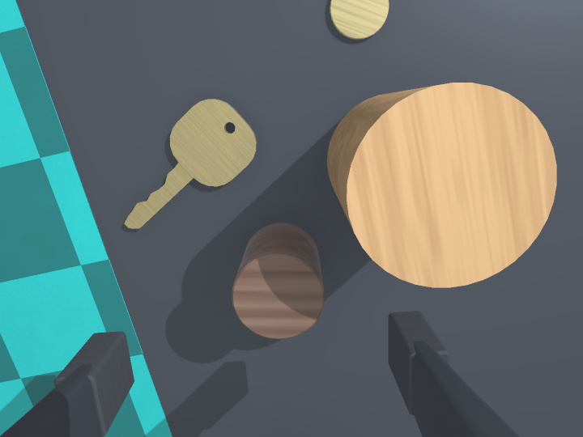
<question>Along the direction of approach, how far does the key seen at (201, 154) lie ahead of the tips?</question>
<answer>about 2.2 inches</answer>
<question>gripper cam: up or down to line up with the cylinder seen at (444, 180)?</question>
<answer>up</answer>
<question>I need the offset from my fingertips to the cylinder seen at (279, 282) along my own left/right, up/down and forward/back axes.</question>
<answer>right by 0.2 inches, up by 0.3 inches, forward by 0.9 inches</answer>
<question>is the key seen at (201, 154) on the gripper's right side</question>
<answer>no</answer>
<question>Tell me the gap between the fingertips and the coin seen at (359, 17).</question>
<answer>about 4.3 inches</answer>
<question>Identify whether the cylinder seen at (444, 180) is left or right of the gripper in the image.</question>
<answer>right</answer>
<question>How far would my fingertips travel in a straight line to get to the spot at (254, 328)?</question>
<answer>about 0.9 inches</answer>
